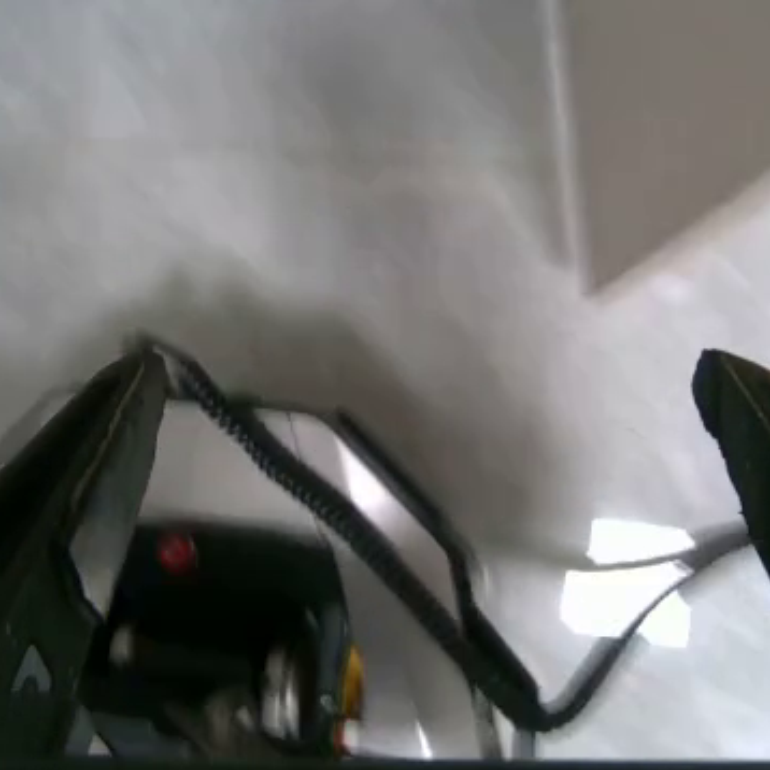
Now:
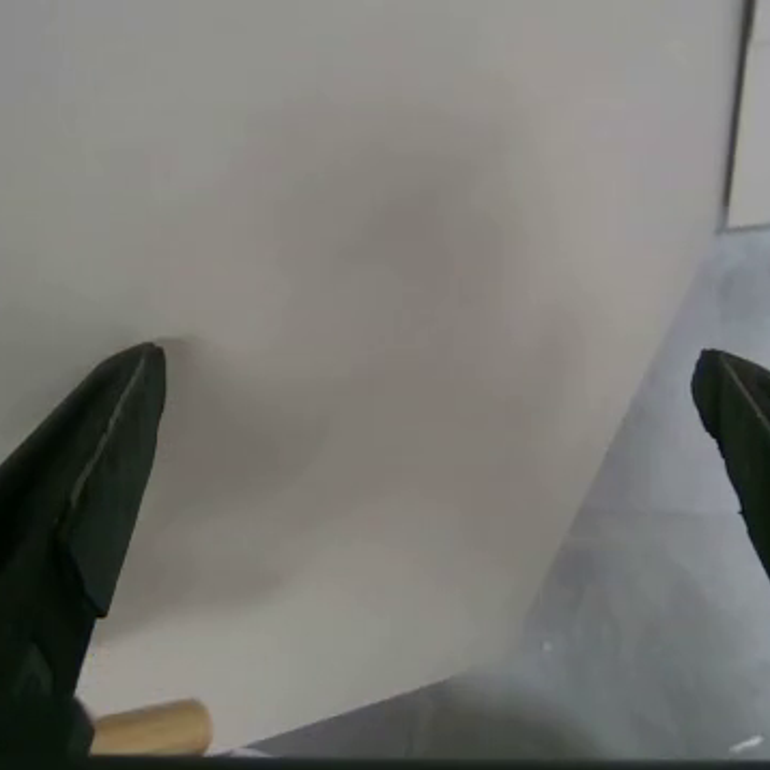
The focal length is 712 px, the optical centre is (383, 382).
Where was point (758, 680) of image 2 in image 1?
[526, 278]
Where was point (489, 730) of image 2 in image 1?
[317, 331]
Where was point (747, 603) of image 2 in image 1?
[525, 219]
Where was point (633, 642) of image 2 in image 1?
[435, 254]
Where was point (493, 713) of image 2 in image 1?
[321, 317]
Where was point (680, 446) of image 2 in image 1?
[488, 88]
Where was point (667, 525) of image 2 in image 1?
[471, 158]
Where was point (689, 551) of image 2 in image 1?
[486, 179]
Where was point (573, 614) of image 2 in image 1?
[389, 234]
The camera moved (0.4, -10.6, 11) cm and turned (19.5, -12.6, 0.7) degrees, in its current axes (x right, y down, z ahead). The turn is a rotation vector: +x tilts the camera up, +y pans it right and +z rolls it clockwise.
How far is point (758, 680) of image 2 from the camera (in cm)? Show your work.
Match in image 1: (526, 278)
Lens distortion: small
Corrected for the turn = (526, 278) rotated by (-19.5, 12.6, -0.7) degrees = (703, 522)
Parallax in y = 522 - 680 = -158 px
Pixels from centre = 522 - 382 = 140 px
Depth = (focal length * move down - pixels from centre * move ahead) / parallax = (712 * (-10.6) - 140 * 11) / (-158) = (-7547.2 - 1540) / (-158) = -9087.2 / (-158) = 57.5 cm
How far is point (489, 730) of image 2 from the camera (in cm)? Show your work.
Match in image 1: (317, 331)
Lens distortion: small
Corrected for the turn = (317, 331) rotated by (-19.5, 12.6, -0.7) degrees = (477, 579)
Parallax in y = 579 - 730 = -151 px
Pixels from centre = 579 - 382 = 197 px
Depth = (focal length * move down - pixels from centre * move ahead) / parallax = (712 * (-10.6) - 197 * 11) / (-151) = (-7547.2 - 2167) / (-151) = -9714.2 / (-151) = 64.3 cm
